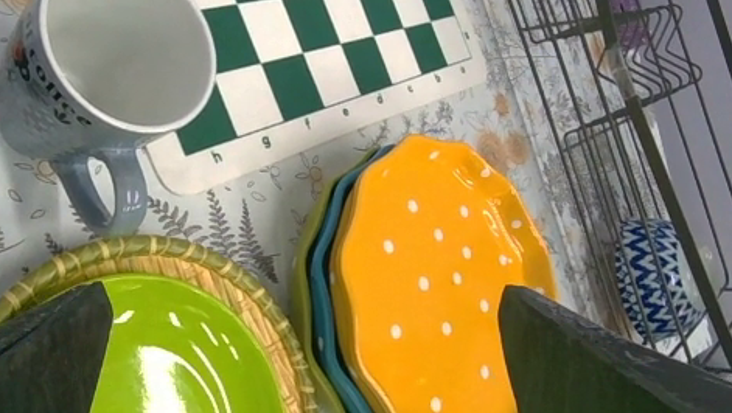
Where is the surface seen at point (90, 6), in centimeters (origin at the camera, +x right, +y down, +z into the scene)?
(-11.0, -8.0, 25.8)

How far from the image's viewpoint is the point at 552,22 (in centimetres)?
68.2

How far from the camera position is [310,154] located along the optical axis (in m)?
0.404

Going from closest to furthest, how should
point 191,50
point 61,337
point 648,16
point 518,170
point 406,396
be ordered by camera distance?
point 61,337 < point 191,50 < point 406,396 < point 518,170 < point 648,16

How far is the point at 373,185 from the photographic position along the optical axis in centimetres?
36.8

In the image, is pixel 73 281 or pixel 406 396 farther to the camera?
pixel 406 396

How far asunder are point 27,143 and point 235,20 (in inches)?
6.29

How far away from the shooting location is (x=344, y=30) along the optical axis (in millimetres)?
449

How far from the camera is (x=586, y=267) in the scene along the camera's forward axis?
623mm

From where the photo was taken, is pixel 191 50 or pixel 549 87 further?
pixel 549 87

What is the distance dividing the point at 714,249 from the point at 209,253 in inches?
27.85

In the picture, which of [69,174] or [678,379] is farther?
[69,174]

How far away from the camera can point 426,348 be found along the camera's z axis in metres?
0.374

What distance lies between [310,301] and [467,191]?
14.3 centimetres

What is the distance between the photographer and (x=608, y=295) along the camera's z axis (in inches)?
25.22

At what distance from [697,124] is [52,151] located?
77.3 centimetres

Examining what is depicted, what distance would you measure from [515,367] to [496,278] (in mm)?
303

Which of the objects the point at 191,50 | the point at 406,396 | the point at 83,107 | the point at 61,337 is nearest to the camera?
the point at 61,337

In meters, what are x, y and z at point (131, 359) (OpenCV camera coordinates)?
(-0.101, 0.066, 0.279)

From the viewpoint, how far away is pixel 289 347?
0.334 m

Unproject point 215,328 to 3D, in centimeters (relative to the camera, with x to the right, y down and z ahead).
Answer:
(-7.0, 5.7, 30.4)

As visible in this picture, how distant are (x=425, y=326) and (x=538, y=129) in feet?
0.978

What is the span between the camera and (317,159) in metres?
0.408
